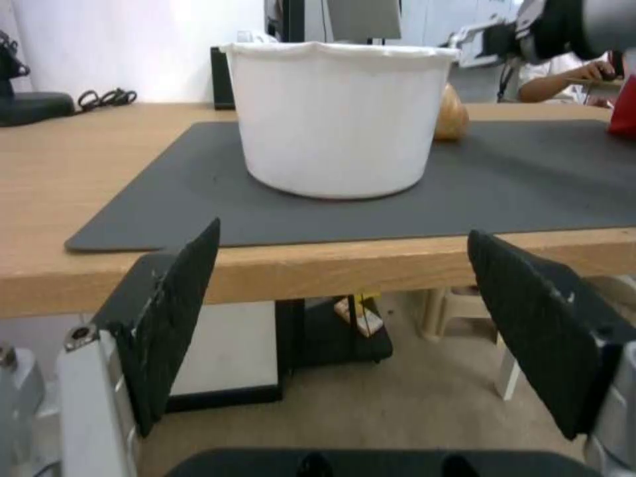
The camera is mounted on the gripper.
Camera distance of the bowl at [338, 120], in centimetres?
Looks like 25.3 cm.
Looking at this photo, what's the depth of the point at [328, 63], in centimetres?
The depth is 23.3 cm.
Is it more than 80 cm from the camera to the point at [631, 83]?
nope
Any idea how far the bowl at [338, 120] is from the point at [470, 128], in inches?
Somewhere around 16.7 in.
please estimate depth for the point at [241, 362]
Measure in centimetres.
Approximately 105.9 cm.
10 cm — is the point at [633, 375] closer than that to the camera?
yep
